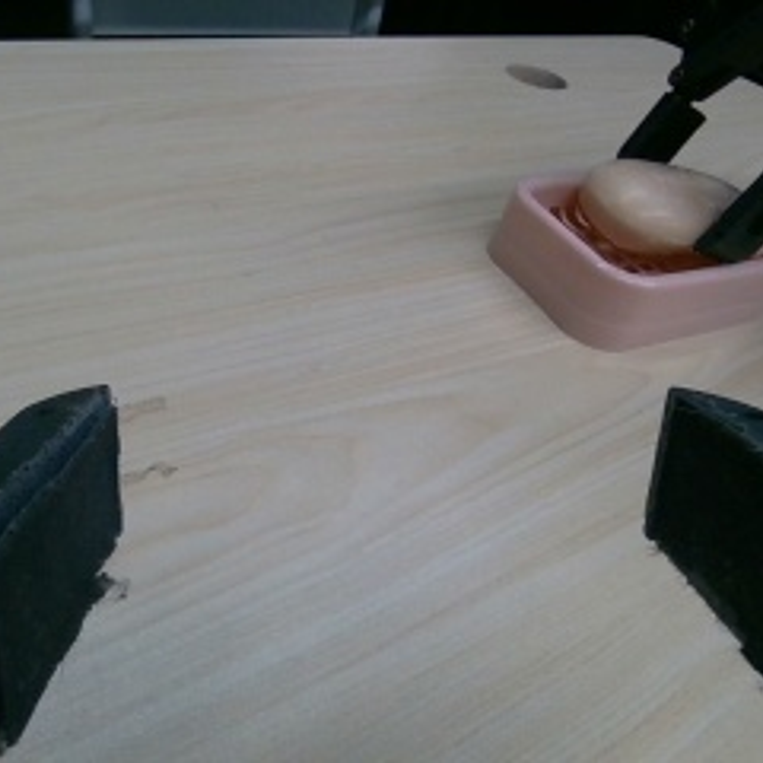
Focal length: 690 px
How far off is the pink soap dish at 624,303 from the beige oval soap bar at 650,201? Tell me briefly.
Roughly 4.9 cm.
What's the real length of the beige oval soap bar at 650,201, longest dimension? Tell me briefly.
Best guess, 5.5 cm.
